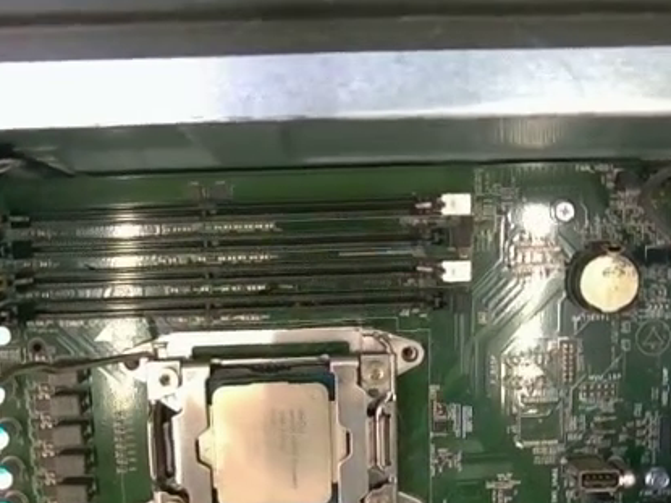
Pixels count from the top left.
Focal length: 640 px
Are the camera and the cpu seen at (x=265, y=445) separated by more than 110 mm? yes
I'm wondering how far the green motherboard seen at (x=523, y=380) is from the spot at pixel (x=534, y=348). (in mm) 12 mm
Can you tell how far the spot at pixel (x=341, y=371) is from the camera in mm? 214 mm
